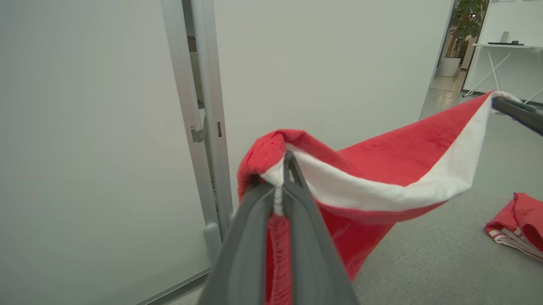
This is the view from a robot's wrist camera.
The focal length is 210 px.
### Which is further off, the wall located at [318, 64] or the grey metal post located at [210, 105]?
The wall is farther.

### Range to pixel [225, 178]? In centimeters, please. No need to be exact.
Maybe 51 cm.

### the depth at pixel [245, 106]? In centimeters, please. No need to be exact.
47 cm or so.

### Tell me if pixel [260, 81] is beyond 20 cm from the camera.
Yes

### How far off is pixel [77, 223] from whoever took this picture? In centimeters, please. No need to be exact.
36 cm from the camera.

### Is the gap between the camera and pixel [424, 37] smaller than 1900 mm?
Yes

